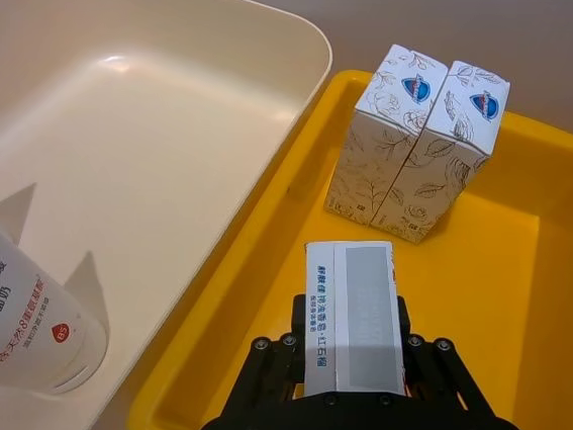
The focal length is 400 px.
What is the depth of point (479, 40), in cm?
24.2
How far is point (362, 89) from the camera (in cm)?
26.0
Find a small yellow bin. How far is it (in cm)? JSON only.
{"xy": [566, 290], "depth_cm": 21.4}
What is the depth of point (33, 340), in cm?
17.5
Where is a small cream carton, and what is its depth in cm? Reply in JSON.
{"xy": [352, 313], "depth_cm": 14.5}
